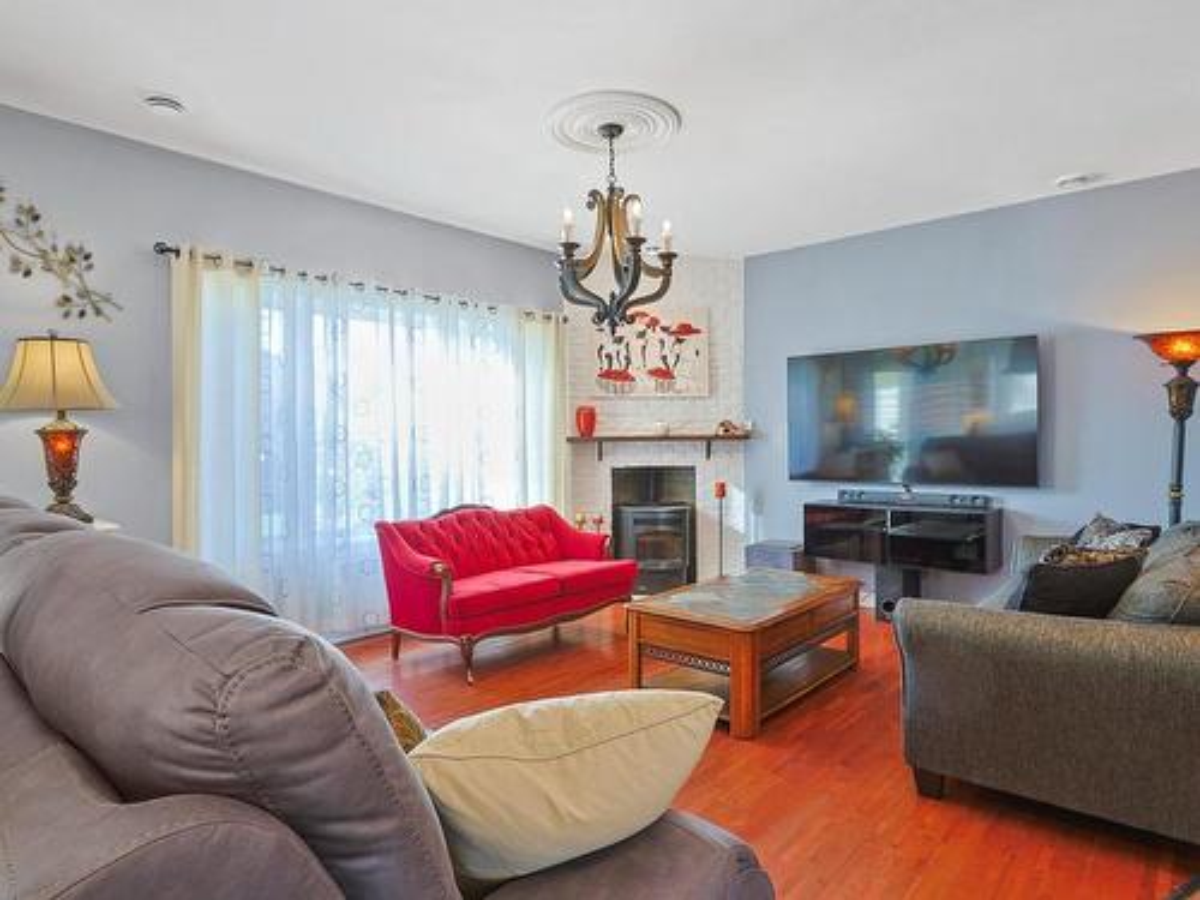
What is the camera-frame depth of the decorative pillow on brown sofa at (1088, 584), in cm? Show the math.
Edges: (1023, 579), (1135, 579)
Real span parallel to the image plane ≈ 33.7 cm
Span in the image = 1135 − 1023 = 112 px
Focal length ≈ 730 px
Depth = focal length × real span / span in the image = 730 × 33.7 / 112 = 219.7 cm
